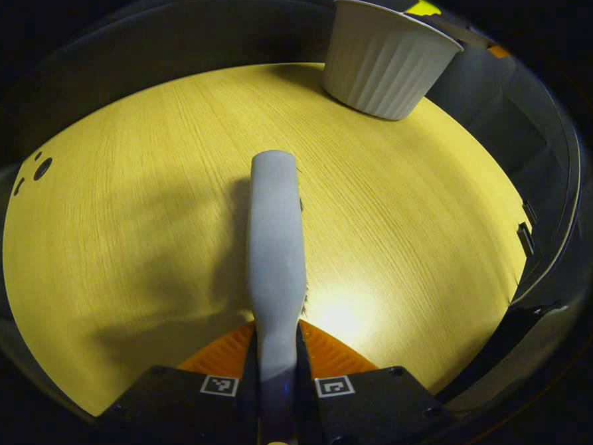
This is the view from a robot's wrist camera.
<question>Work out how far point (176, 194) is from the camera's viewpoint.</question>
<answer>Approximately 15.5cm</answer>
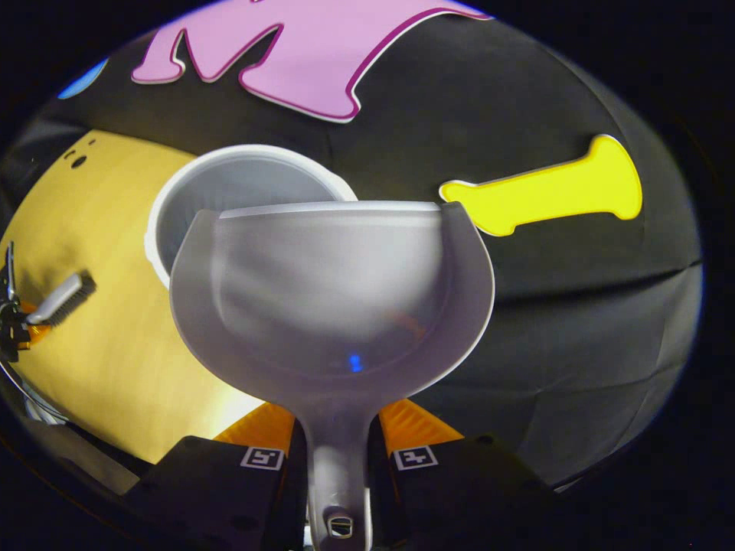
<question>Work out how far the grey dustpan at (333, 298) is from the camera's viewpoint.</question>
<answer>Approximately 16.7cm</answer>
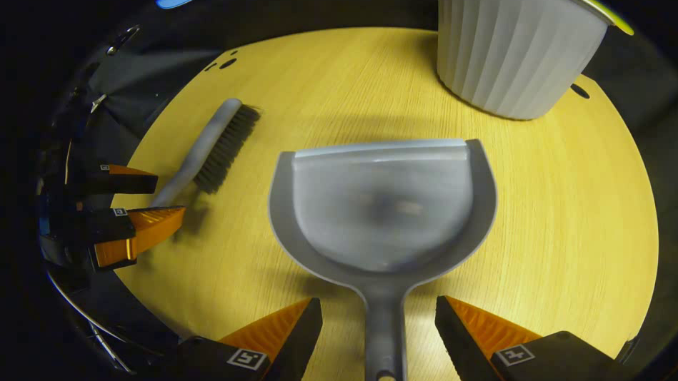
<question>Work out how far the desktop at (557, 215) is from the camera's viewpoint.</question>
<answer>Approximately 18.0cm</answer>
